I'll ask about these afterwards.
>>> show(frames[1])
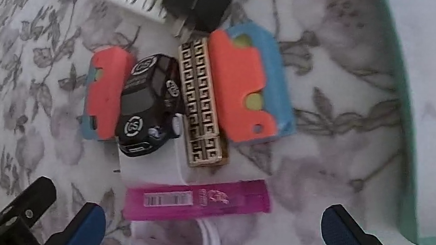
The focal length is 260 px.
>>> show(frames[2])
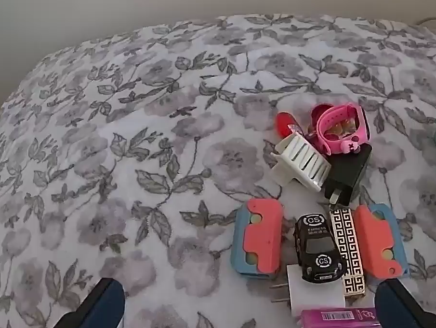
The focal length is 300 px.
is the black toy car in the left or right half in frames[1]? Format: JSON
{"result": "left"}
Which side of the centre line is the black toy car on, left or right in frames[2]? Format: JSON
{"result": "right"}
